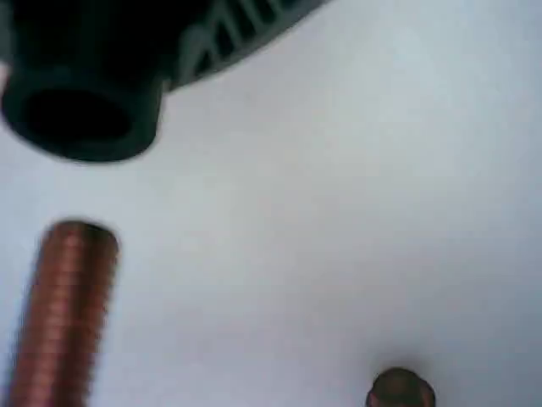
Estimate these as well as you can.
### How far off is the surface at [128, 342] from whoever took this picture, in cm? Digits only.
18.7

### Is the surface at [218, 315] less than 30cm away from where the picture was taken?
yep

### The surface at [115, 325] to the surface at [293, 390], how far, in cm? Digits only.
9.2

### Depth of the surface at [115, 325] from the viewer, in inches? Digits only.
7.5

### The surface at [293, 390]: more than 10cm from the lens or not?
yep

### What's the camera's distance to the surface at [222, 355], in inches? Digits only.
7.4

